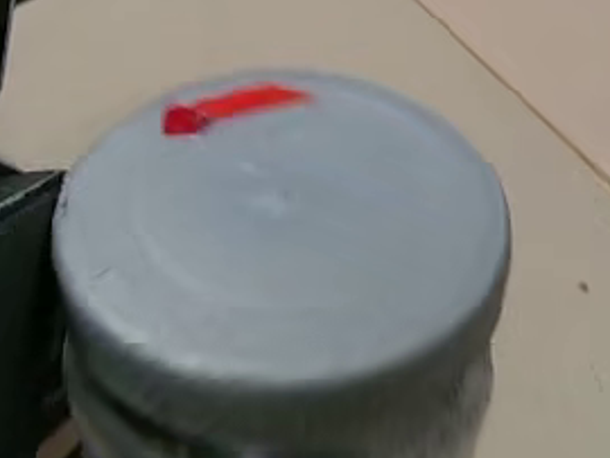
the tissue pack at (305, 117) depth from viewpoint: no tissue pack in this image
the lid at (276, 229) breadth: 4.4 centimetres
